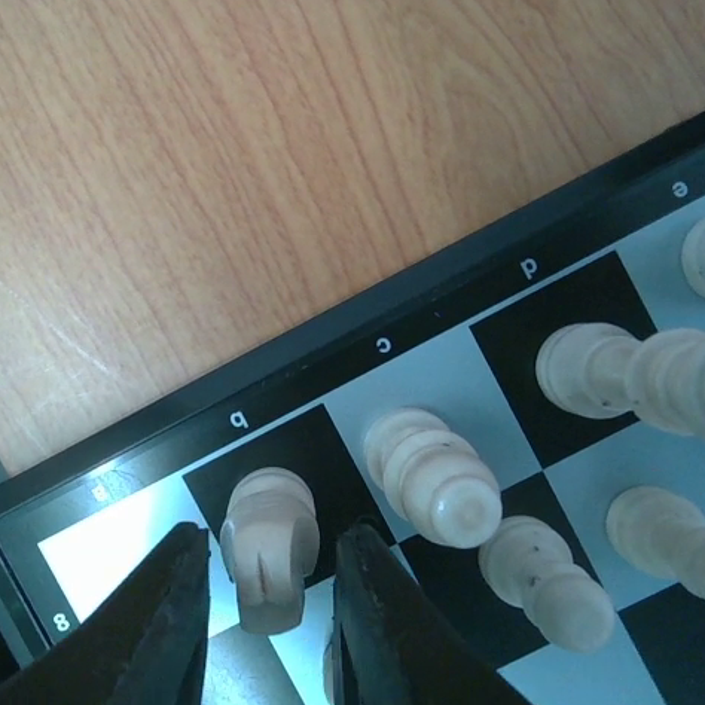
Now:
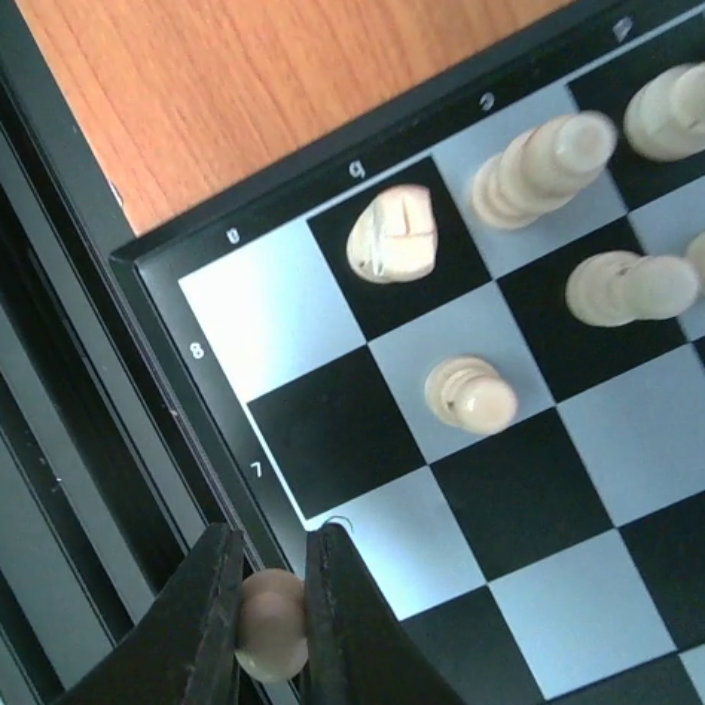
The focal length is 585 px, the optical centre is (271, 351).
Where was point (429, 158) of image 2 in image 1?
[320, 407]
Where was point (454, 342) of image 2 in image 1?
hidden
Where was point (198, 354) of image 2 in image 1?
[63, 626]
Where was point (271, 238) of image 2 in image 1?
[142, 497]
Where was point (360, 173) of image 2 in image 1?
[243, 424]
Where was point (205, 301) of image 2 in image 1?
[69, 567]
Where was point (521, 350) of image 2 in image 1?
hidden
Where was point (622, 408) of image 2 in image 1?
[543, 685]
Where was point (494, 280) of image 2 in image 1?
[397, 544]
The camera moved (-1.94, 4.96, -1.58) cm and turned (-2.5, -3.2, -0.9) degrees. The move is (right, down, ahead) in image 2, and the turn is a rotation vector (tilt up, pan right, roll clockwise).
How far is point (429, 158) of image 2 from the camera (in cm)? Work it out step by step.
In image 1: (320, 407)
Lens distortion: small
Corrected for the turn = (320, 407) rotated by (2.5, 3.2, 0.9) degrees = (352, 383)
Disparity in y = 383 - 158 = 225 px
Pixels from centre = 383 - 351 = 32 px
Depth = (focal length × move down - pixels from centre × move ahead) / disparity = (585 × 4.96 - 32 × (-1.58)) / 225 = (2901.6 - (-50.56)) / 225 = 2952.16 / 225 = 13.1 cm
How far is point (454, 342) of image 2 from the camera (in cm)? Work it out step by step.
In image 1: hidden, so can't triangulate
Estimated depth ≈ 13.2 cm
